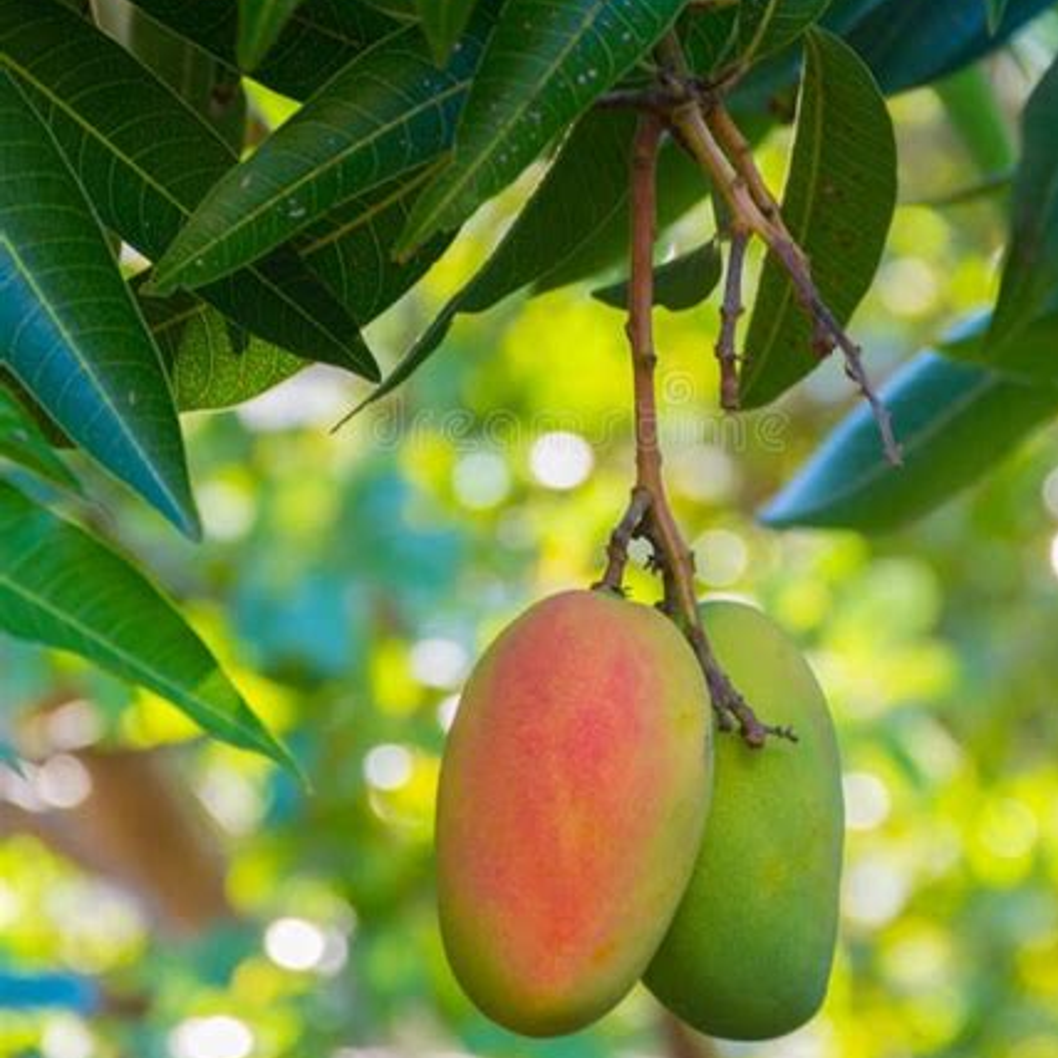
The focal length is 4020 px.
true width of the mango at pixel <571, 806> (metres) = 0.068
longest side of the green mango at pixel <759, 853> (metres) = 0.111
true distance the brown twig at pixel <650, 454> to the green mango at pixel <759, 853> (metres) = 0.112
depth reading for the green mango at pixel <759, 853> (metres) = 1.082
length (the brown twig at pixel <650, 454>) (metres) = 0.168
